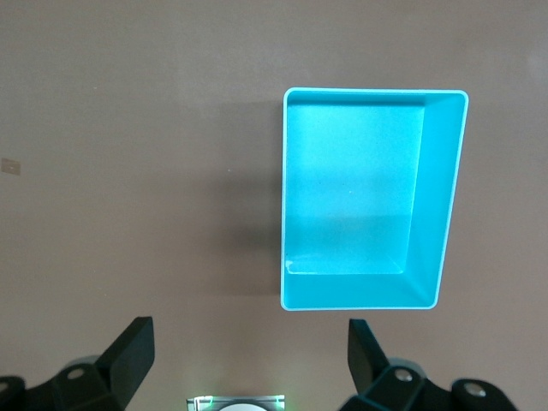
Would you need to slide right to line up with the bin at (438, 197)? Answer yes or no.
yes
How far past the fingertips, in the pointing direction, is the bin? In centimeters, please.
I'd say 32.8 cm.
Looking at the wrist camera feed, what's the up/down separation between the bin and the gripper's pointing line? In centimeters, please.
I'd say 3.6 cm up.
